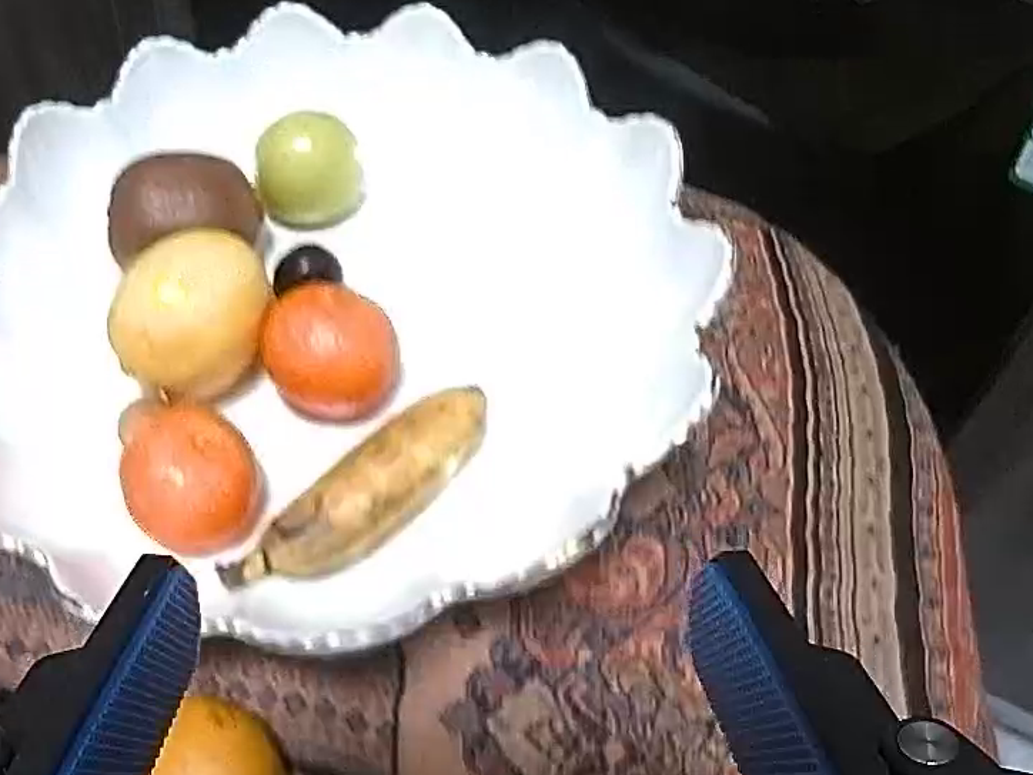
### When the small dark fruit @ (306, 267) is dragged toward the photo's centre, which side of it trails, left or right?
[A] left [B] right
A

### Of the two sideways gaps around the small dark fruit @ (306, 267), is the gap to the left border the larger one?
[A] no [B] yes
A

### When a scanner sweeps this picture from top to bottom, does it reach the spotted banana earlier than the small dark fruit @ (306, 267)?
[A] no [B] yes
A

